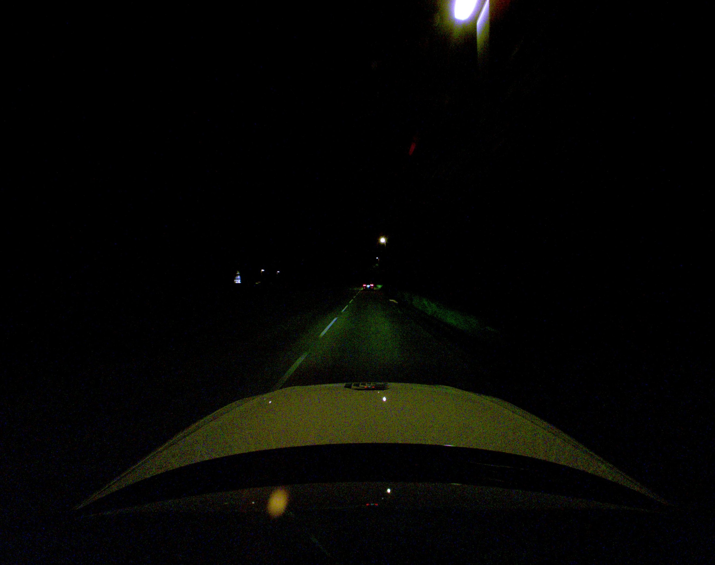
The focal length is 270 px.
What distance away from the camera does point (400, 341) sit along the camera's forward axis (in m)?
6.80

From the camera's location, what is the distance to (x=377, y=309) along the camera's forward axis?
1473 cm

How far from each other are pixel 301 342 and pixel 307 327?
253cm

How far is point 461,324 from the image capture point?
23.4 ft

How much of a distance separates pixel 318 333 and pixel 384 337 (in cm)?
210

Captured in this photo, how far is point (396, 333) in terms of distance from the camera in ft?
26.3

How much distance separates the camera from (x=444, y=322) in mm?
8650

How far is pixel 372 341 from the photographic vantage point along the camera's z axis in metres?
6.97

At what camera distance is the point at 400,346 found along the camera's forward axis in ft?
21.0

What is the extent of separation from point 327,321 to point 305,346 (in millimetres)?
4288

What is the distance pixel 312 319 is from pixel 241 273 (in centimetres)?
548

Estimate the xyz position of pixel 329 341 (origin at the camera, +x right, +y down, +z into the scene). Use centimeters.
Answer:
(-86, 158, 700)

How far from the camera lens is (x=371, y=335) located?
7762 mm

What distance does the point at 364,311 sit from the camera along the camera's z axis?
1405cm

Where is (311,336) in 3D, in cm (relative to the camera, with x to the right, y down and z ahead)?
(-149, 160, 779)

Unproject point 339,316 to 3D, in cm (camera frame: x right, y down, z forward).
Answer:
(-107, 162, 1231)
